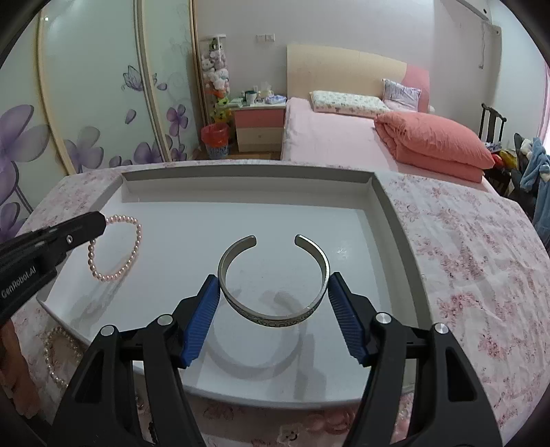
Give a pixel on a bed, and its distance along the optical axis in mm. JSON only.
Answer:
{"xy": [344, 138], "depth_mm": 1103}

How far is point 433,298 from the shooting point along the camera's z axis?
13.6 centimetres

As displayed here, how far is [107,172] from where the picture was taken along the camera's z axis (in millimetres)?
319

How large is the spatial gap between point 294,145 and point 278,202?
2.928 feet

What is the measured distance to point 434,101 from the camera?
152.8cm

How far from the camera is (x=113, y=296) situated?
141 millimetres

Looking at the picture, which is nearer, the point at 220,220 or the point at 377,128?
the point at 220,220

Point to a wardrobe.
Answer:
(86, 86)

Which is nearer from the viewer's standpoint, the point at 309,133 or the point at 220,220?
the point at 220,220

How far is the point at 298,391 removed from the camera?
0.325ft

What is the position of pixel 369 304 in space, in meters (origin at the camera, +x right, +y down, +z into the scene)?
(0.041, 0.035, 0.081)

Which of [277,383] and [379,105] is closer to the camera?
[277,383]

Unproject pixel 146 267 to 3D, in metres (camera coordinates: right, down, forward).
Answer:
(-0.118, 0.041, 0.166)

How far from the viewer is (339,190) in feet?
0.732

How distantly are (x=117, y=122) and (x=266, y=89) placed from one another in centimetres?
135.8

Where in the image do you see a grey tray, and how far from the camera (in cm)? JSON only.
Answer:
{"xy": [248, 181], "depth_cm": 23.0}

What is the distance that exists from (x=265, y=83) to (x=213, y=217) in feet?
6.546

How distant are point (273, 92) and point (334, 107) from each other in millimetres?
718

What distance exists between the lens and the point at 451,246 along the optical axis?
174mm

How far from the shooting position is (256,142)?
72.01 inches

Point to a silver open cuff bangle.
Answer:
(273, 279)
